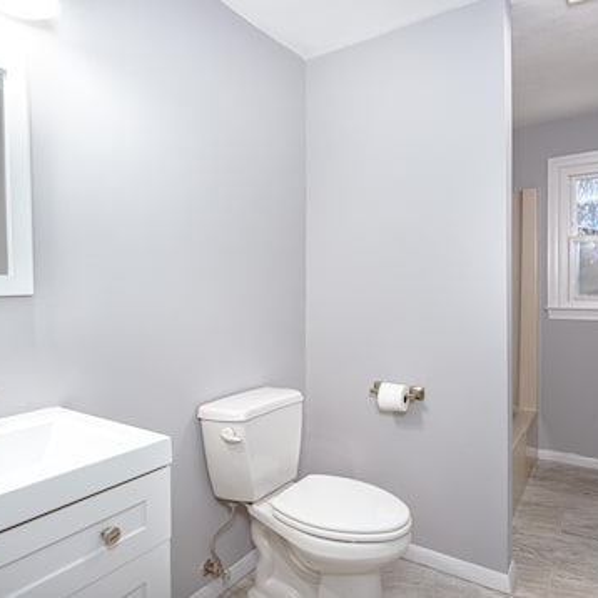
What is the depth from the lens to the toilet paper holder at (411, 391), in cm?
203.3
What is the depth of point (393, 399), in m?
2.034
